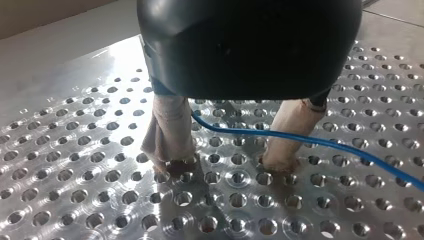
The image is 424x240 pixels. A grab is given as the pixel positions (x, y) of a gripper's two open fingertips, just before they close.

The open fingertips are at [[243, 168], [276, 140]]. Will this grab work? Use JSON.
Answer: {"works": true}

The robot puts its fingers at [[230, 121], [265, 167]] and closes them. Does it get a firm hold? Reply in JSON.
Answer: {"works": false, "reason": "slips"}

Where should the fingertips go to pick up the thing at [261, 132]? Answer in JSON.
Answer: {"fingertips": [[227, 156], [261, 127]]}

